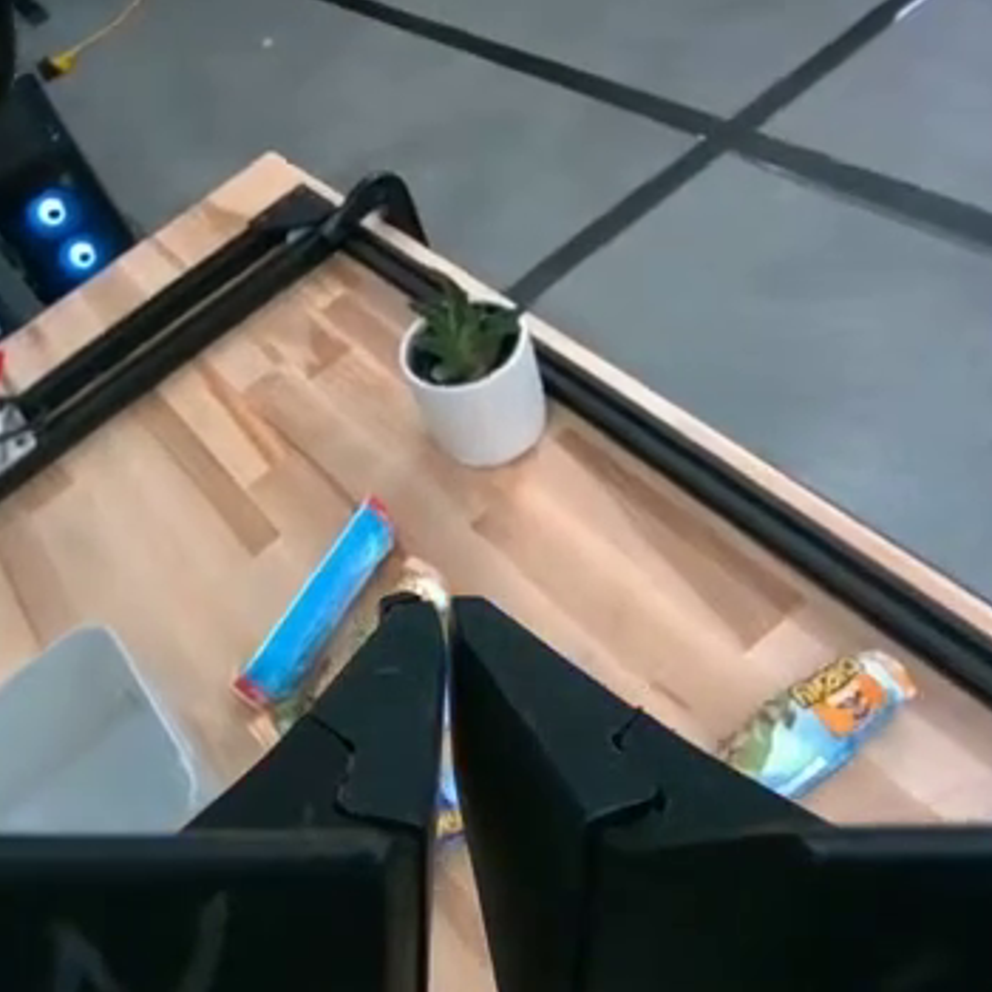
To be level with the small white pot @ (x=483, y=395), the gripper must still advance 40.6 centimeters.
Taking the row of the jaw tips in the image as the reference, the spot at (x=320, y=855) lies below it.
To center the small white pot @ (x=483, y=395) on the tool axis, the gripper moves 5.1 centimeters right and 7.8 centimeters down.
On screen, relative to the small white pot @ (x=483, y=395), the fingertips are lower.
